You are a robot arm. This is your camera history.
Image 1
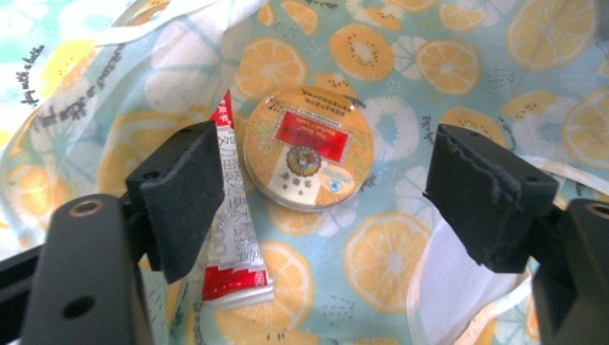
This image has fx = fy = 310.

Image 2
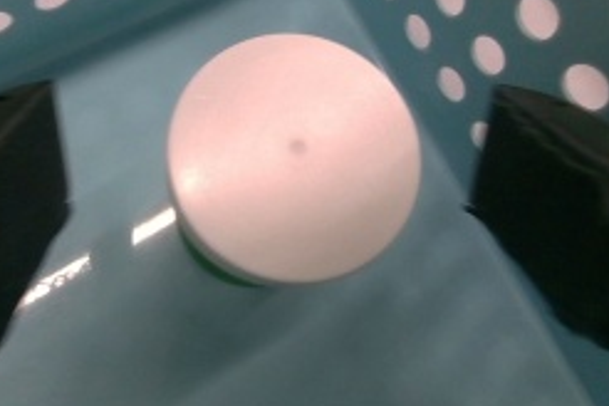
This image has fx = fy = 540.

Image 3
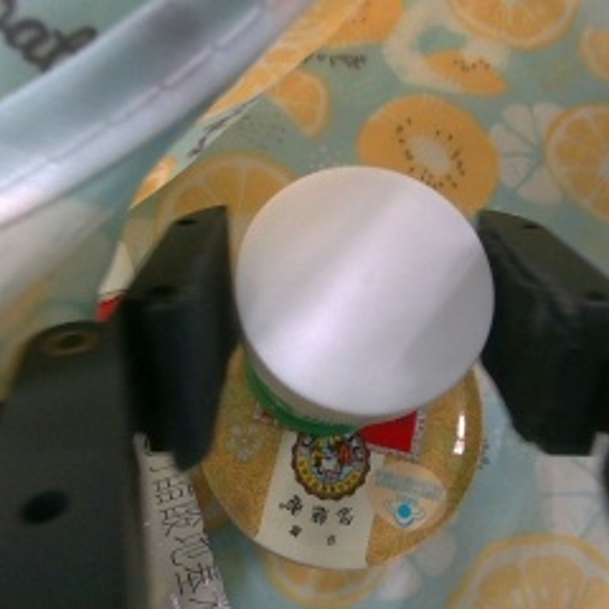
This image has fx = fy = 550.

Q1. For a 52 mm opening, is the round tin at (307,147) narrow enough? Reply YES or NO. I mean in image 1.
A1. NO

